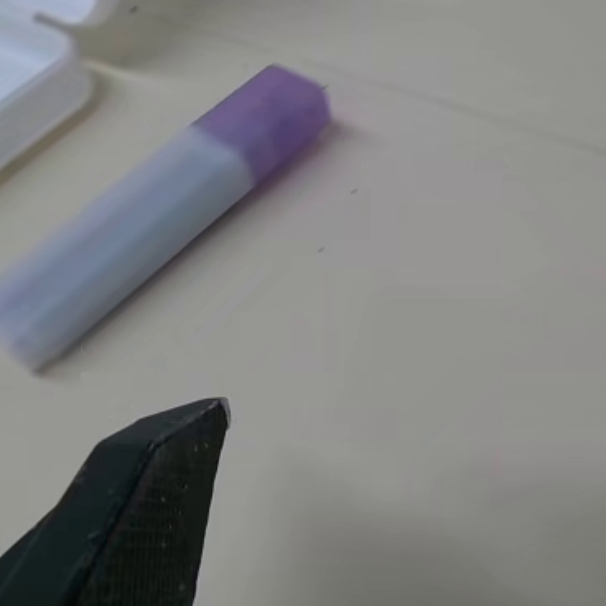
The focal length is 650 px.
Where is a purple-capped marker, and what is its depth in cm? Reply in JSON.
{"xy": [51, 297], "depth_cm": 15.8}
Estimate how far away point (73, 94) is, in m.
0.22
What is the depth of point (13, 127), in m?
0.20
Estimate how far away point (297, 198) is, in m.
0.20
